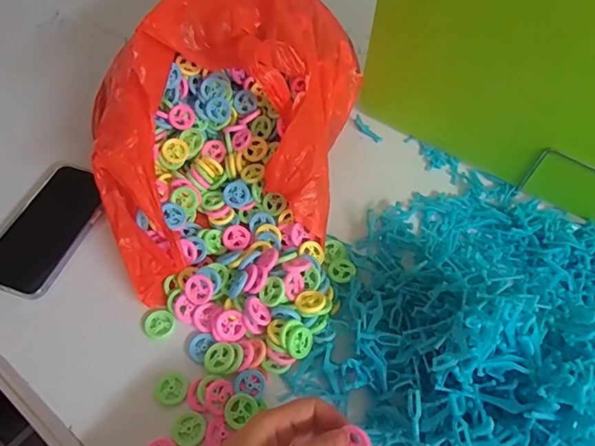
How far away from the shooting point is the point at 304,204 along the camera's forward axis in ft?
1.487

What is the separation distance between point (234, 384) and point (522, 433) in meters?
0.239

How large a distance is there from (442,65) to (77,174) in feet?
1.613

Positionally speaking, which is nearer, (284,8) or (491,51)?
(284,8)

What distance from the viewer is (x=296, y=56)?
0.479 m

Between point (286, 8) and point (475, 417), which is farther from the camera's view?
point (286, 8)

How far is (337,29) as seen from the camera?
55.7 cm

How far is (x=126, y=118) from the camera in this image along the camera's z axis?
431 millimetres

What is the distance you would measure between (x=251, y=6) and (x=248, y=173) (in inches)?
7.84

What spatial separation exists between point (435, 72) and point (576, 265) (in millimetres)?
304

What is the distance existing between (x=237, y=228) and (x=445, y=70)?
36.4 centimetres

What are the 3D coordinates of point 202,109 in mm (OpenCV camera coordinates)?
(-113, -135, 517)

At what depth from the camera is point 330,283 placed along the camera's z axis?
45.2cm

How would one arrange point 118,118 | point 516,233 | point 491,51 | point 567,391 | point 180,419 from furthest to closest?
point 491,51
point 516,233
point 118,118
point 180,419
point 567,391

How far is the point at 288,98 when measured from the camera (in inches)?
18.78

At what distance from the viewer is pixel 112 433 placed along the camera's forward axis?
381 mm

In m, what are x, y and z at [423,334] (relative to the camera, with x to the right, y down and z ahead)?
(0.114, 0.101, 0.392)

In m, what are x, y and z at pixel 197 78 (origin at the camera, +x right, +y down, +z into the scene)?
(-0.120, -0.172, 0.518)

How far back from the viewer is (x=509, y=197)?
1.794 feet

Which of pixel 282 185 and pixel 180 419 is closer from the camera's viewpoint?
pixel 180 419

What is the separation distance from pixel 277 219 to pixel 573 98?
430 millimetres

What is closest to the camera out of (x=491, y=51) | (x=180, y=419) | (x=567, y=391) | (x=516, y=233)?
(x=567, y=391)

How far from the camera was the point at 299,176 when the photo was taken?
0.461 metres
